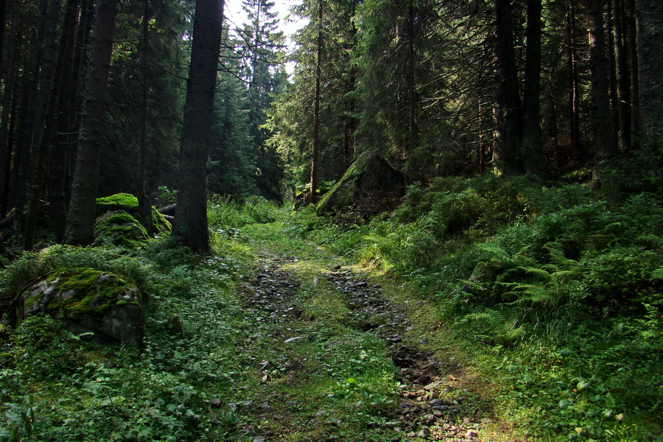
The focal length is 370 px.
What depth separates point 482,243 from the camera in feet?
23.0

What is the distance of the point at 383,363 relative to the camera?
470cm

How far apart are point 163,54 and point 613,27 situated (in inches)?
689

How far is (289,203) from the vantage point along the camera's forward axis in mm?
32406

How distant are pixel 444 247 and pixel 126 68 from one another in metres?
14.7

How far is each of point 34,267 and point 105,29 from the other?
18.0 feet

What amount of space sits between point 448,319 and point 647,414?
286 centimetres

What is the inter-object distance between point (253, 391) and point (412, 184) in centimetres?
1152

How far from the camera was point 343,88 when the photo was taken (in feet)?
72.2

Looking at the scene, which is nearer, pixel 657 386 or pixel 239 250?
pixel 657 386

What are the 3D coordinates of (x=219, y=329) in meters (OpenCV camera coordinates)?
(-1.65, 1.60, 5.46)

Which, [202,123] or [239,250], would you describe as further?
[239,250]

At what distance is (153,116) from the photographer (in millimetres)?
16938

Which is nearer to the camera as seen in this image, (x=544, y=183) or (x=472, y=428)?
(x=472, y=428)

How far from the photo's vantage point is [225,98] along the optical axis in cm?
2986

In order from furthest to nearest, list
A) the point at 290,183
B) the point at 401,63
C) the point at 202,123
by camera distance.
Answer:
the point at 290,183 > the point at 401,63 > the point at 202,123

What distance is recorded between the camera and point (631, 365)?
10.8ft

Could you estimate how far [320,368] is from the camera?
4.68 metres

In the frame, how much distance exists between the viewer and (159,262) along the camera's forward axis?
7543mm

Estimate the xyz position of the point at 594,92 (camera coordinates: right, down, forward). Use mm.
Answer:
(6561, -3203, 9242)

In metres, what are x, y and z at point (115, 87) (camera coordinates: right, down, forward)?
(-7.86, -4.86, 13.48)

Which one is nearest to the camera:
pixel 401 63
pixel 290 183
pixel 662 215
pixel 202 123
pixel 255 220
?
pixel 662 215

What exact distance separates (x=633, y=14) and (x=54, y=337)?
767 inches
